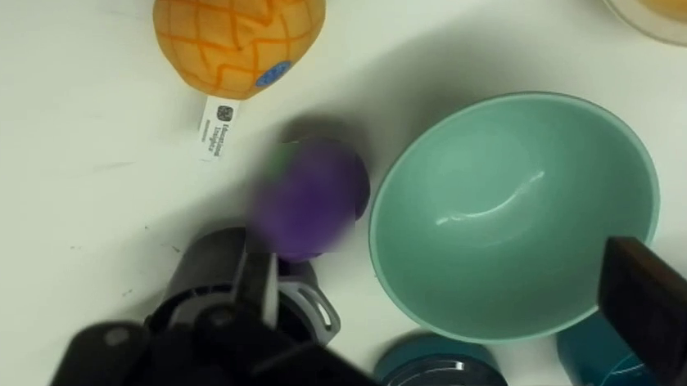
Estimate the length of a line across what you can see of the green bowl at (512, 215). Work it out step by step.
Real span ≈ 16.7 cm
Edges: (421, 325), (601, 107)
Span in the image = √((601 − 421)² + (325 − 107)²) = 283 px
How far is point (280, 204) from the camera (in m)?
0.39
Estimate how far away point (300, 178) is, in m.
0.38
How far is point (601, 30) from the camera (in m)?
0.39
